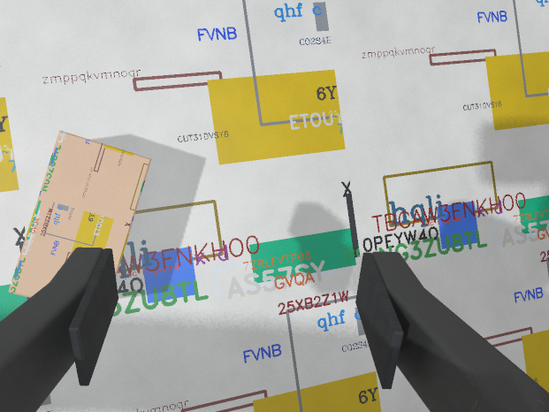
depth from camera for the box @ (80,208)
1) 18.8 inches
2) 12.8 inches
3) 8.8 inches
3
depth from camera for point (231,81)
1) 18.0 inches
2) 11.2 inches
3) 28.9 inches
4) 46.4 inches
2
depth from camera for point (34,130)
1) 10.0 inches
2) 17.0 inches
1
